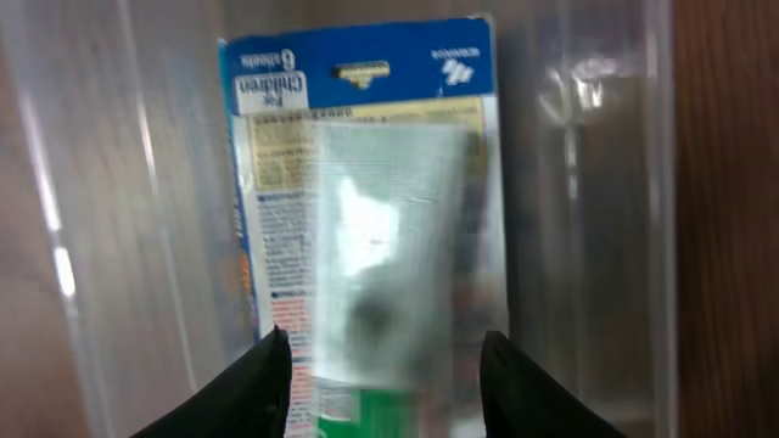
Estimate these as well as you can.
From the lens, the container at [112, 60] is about 172 mm away.
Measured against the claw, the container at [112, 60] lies left.
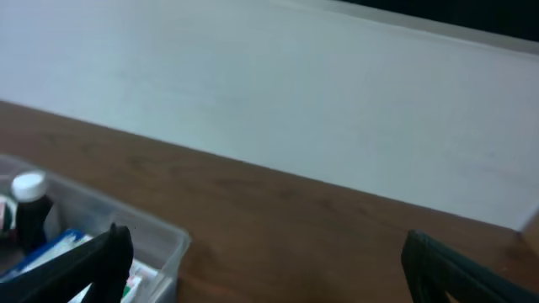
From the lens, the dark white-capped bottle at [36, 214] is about 329 mm away.
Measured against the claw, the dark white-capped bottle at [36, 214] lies left.
